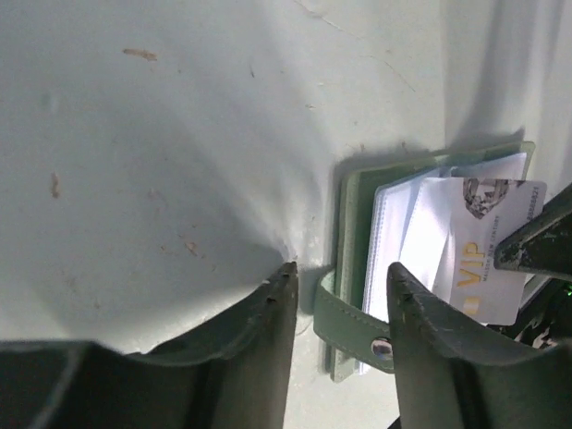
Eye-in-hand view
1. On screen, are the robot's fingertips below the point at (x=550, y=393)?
nope
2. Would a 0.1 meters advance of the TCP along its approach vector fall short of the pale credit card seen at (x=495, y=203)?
nope
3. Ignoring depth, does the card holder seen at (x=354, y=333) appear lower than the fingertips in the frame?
yep
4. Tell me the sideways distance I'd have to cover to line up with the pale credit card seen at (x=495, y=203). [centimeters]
7.9 centimeters to the right
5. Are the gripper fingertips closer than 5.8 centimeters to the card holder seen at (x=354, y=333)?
yep
